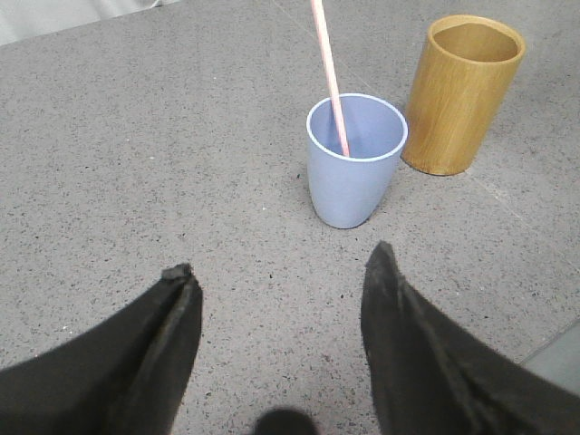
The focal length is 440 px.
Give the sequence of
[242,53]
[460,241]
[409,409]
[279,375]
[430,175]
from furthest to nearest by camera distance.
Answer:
[242,53], [430,175], [460,241], [279,375], [409,409]

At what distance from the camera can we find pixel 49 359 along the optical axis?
0.071 m

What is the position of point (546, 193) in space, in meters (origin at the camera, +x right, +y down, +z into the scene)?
(0.250, -0.004, 0.437)

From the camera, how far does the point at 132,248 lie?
395 millimetres

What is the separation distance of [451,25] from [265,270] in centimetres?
27.4

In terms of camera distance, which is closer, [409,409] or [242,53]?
[409,409]

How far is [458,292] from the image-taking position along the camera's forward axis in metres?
0.369

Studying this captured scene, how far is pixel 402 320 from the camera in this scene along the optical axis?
0.096 meters

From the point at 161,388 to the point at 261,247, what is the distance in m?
0.306

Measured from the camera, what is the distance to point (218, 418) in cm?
30.7

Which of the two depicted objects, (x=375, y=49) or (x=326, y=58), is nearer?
(x=326, y=58)

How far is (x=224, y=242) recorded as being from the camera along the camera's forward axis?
400 mm

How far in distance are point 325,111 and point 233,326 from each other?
187mm

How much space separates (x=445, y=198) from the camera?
43.3 cm

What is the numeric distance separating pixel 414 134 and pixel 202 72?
0.284 m

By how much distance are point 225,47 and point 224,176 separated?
0.780ft

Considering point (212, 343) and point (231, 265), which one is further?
point (231, 265)

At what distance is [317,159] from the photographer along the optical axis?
0.338 meters

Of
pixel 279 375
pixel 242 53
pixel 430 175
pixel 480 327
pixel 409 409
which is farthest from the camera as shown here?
pixel 242 53

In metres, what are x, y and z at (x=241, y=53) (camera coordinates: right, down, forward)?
(-0.066, -0.193, 0.594)

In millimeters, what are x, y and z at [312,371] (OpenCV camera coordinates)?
(16, 127, 327)

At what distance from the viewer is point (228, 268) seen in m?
0.382

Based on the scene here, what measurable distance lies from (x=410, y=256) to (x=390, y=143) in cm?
10.3
